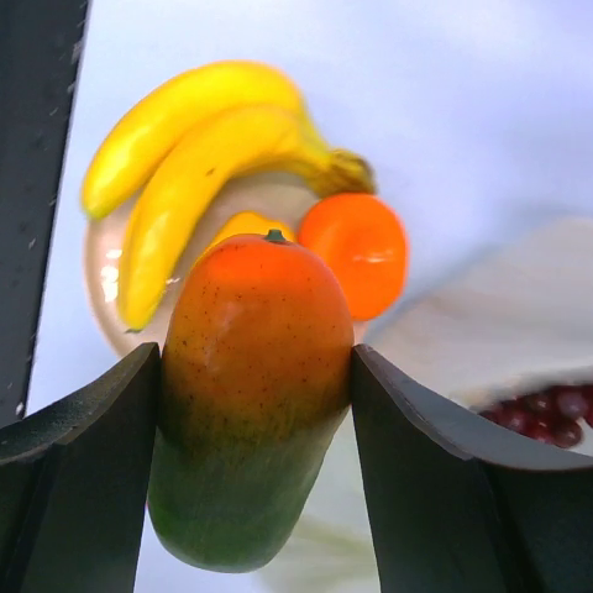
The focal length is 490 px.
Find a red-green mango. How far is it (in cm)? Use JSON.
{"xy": [255, 371], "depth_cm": 11.7}
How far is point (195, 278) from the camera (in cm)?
12.9
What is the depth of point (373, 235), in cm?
30.2
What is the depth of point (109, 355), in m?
0.32
